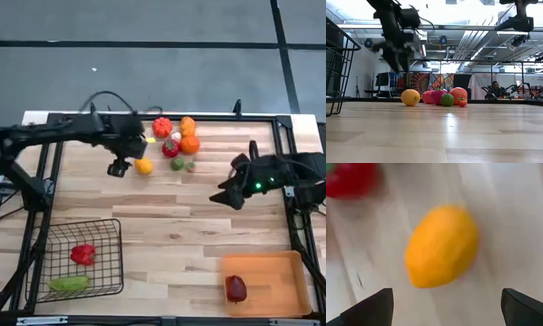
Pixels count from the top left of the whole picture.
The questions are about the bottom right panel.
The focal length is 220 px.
How far are the tips of the gripper jaws from the lemon @ (442, 246)? Roughly is fine.
=> 7cm
